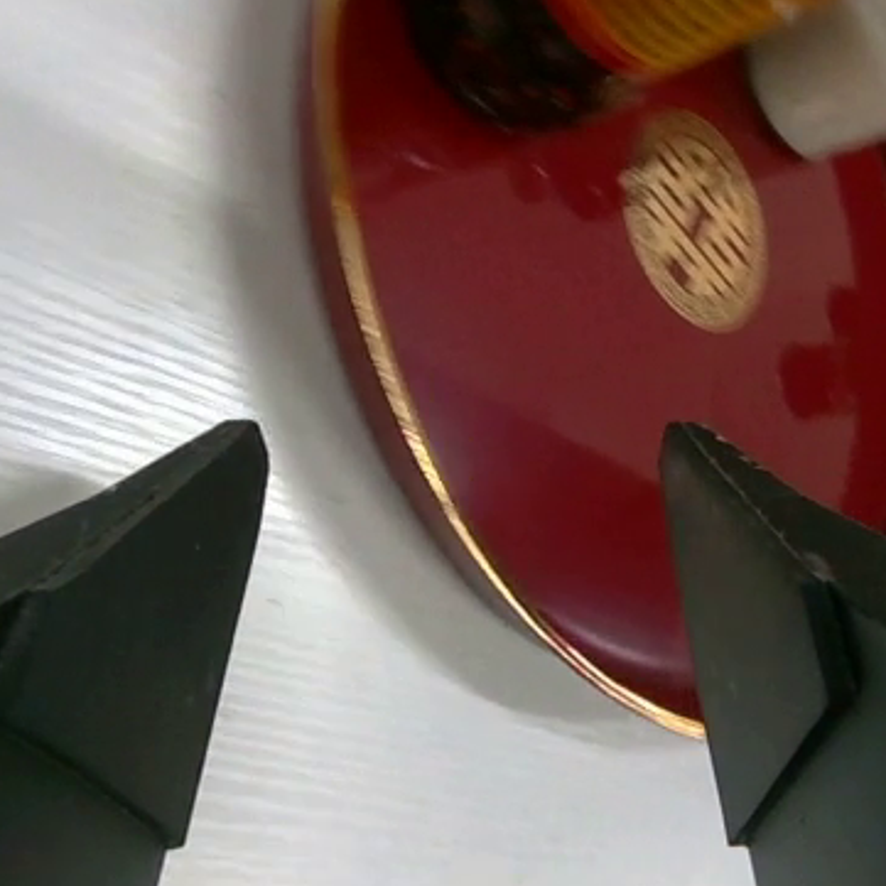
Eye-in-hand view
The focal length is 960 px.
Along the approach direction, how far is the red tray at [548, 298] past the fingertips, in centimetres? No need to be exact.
8cm
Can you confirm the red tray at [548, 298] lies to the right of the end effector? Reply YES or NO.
YES
